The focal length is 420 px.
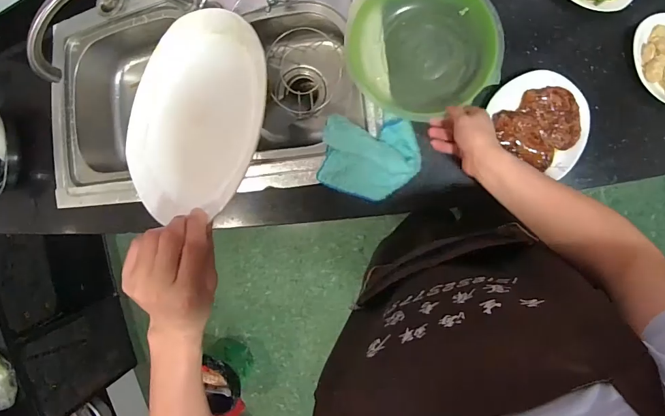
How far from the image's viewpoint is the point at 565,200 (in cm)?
40.4

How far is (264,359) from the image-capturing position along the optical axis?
1608 mm

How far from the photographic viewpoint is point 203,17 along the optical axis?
0.360 meters

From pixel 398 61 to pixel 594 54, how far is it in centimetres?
35.3

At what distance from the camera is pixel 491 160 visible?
485mm

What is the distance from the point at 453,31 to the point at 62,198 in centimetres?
92.8

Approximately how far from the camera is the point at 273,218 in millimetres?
770

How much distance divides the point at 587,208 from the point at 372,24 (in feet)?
1.489

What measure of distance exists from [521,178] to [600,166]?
0.293m

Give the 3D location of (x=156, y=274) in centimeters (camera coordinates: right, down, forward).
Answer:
(-14.1, 5.6, 31.2)

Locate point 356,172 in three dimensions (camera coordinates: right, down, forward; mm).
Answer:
(39, -58, 679)

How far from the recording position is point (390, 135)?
2.246 feet

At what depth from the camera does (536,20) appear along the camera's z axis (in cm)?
61.5

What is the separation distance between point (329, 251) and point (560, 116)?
1060mm

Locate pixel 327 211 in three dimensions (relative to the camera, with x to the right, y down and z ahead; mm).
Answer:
(-9, 6, 767)

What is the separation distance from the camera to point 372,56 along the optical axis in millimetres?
657

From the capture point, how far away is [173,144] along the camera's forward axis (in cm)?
37.9
